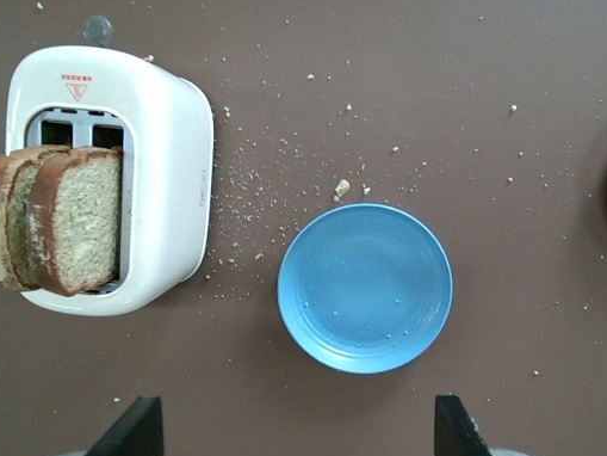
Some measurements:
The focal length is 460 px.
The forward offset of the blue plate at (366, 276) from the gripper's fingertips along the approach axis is 374mm.
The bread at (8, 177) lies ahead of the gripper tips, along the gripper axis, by 148mm.
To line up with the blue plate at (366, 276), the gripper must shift right.
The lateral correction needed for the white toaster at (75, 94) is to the left.
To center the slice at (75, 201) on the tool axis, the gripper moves 170mm left and 69mm up.
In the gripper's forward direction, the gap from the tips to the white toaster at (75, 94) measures 209mm.
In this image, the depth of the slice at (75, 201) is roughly 326mm.
